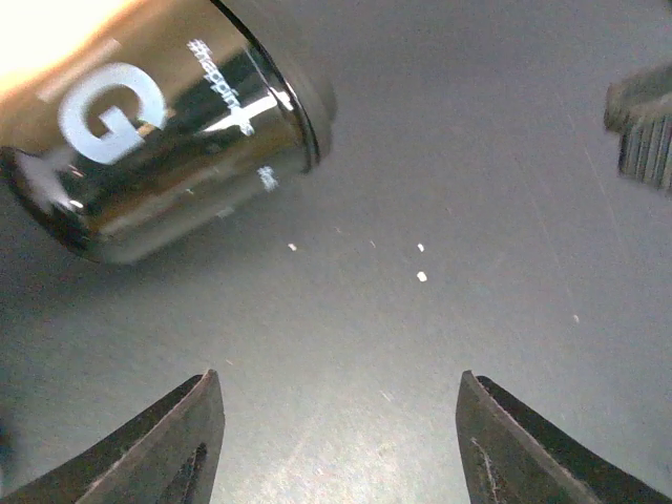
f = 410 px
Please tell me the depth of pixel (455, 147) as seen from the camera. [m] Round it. About 0.27 m
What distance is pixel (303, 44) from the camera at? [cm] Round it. About 24 cm
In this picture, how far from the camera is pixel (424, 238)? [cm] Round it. About 25 cm
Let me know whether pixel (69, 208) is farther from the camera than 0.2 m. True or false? False
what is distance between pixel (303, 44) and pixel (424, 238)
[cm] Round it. About 13 cm
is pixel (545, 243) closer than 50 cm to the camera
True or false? True
